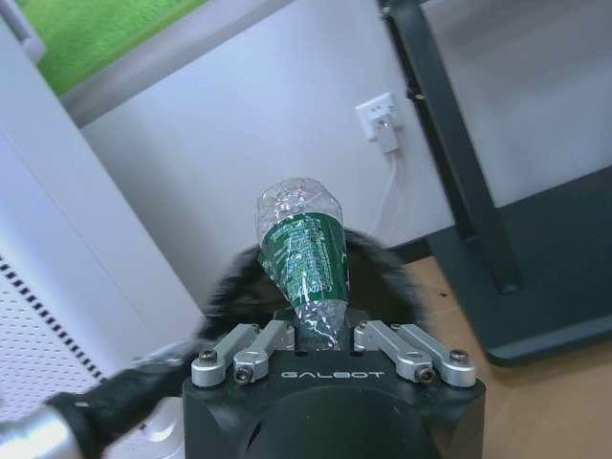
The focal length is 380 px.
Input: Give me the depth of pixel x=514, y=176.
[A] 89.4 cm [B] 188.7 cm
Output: A
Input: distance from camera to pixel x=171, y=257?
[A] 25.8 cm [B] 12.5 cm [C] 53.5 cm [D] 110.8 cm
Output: D
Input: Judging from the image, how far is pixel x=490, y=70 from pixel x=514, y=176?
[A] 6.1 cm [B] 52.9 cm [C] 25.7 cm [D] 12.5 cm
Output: C
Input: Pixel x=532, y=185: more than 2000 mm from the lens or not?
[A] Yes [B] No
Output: B
